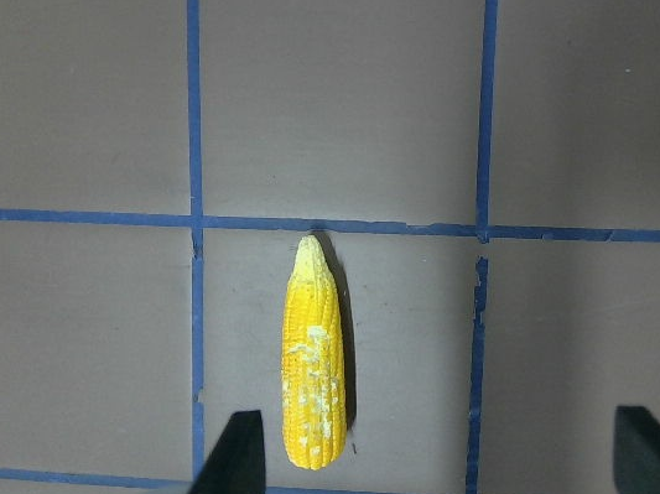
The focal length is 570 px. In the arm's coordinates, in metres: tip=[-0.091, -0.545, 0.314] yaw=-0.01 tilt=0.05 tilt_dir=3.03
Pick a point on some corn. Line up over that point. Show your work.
Corn: at (313, 368)
Where the gripper would land: (425, 246)
Error right in the picture ≈ -0.090 m
Error up in the picture ≈ -0.092 m
Picture right, in the arm's axes = (cos(yaw), sin(yaw)) = (cos(-0.01), sin(-0.01)) = (1.000, -0.010)
Picture up, in the arm's axes = (-sin(yaw), cos(yaw)) = (0.010, 1.000)
Move = error right × picture right + error up × picture up = -0.090 × (1.000, -0.010) + (-0.092) × (0.010, 1.000) = (-0.091, -0.091) m
Target = tip + move = (-0.091, -0.545) + (-0.091, -0.091) = (-0.182, -0.636) m
Distance to move = √((-0.091)² + (-0.091)²) = 0.129 m
Lined up to begin with (within 0.02 m)? 0.129 ≥ 0.02, so no
